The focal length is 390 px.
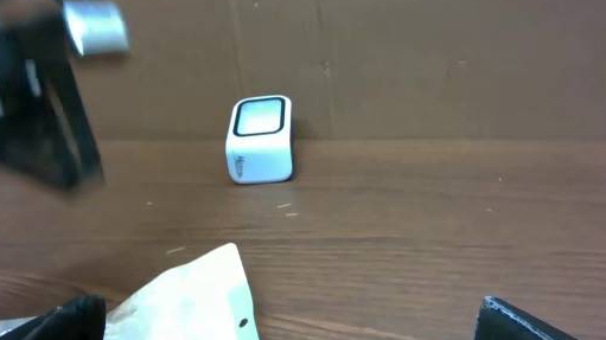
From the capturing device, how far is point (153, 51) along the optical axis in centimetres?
68.5

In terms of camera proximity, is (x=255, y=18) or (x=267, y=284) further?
(x=255, y=18)

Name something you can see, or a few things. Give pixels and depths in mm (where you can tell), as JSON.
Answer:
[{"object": "pouch", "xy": [178, 327]}, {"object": "scanner", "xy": [261, 140], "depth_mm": 517}]

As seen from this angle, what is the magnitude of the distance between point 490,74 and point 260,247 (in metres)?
0.398

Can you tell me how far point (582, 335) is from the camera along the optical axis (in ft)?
0.906

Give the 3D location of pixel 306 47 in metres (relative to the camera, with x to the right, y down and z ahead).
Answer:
(0.005, -0.189, 0.601)

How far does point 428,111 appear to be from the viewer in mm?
592

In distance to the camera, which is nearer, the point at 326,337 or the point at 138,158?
the point at 326,337

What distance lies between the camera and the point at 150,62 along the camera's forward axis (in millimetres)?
698

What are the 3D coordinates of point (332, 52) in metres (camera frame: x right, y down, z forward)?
(0.045, -0.179, 0.593)

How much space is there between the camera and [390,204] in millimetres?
455

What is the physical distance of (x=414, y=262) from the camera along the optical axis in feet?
1.191

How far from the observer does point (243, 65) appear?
0.645m

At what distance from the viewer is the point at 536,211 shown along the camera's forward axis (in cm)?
41.3

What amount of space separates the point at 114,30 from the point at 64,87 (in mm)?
82

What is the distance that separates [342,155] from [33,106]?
0.433m

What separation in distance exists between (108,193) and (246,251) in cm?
28.8

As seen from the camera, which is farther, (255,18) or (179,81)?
(179,81)
